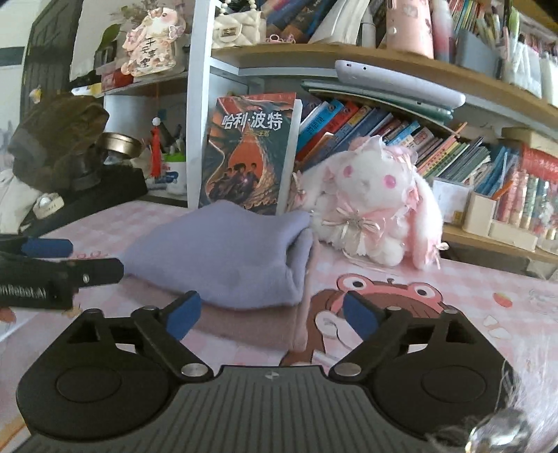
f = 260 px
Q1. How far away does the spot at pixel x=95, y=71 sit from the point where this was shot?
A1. Around 75 cm.

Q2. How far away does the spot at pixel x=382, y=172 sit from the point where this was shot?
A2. Around 31 cm.

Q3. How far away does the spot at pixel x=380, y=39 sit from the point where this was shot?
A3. Around 35 cm.

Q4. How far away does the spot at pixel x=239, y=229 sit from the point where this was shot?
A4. Around 30 cm.

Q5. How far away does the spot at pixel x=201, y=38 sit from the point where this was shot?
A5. Around 39 cm.

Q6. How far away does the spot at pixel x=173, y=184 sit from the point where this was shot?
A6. Around 59 cm.

